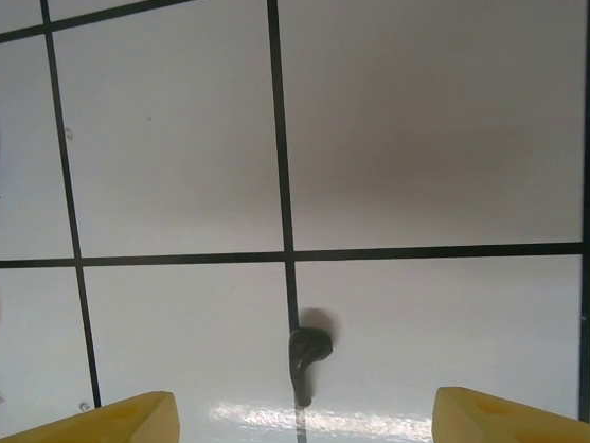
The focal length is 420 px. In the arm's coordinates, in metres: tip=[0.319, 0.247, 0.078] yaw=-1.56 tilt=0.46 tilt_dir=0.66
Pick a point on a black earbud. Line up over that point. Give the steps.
Black earbud: at (306, 351)
Going straight down, the gripper lands at: (353, 330)
Gap right in the image ≈ -0.017 m
Gap up in the image ≈ -0.007 m
Image right, in the arm's axes = (cos(yaw), sin(yaw)) = (cos(-1.56), sin(-1.56)) = (0.011, -1.000)
Image up, in the arm's axes = (-sin(yaw), cos(yaw)) = (1.000, 0.011)
Move = gap right × image right + gap up × image up = -0.017 × (0.011, -1.000) + (-0.007) × (1.000, 0.011) = (-0.007, 0.017) m
New position = tip + move = (0.319, 0.247) + (-0.007, 0.017) = (0.312, 0.264) m
Distance to move = √((-0.007)² + 0.017²) = 0.018 m
Already lined up (within 0.02 m)? 0.018 < 0.02, so yes
